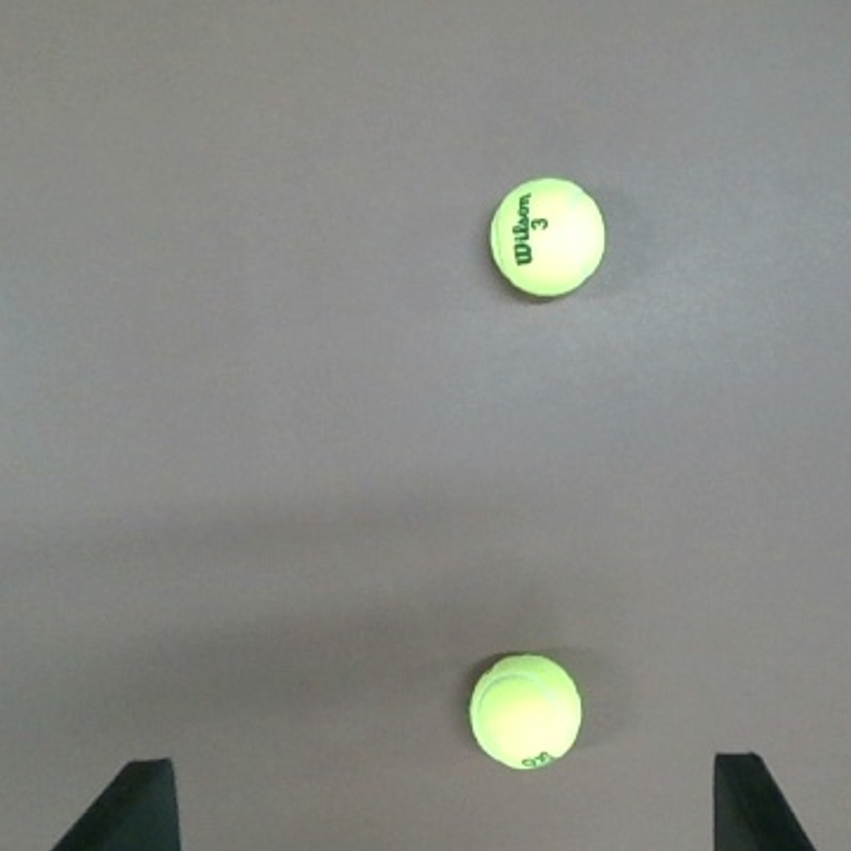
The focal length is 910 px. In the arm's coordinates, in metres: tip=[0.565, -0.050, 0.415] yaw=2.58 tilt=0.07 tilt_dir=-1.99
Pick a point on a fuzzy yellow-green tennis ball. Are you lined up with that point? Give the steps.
Fuzzy yellow-green tennis ball: pixel (544, 226)
Where the gripper would land: (490, 500)
Gap right in the picture ≈ 0.034 m
Gap up in the picture ≈ 0.163 m
Picture right, in the arm's axes = (cos(yaw), sin(yaw)) = (cos(2.58), sin(2.58)) = (-0.846, 0.533)
Picture up, in the arm's axes = (-sin(yaw), cos(yaw)) = (-0.533, -0.846)
Move = gap right * picture right + gap up * picture up = 0.034 * (-0.846, 0.533) + 0.163 * (-0.533, -0.846) = (-0.116, -0.120) m
Goal = tip + move = (0.565, -0.050) + (-0.116, -0.120) = (0.449, -0.170) m
Distance to move = sqrt((-0.116)^2 + (-0.120)^2) = 0.167 m
Lined up (within 0.02 m)? 0.167 >= 0.02, so no
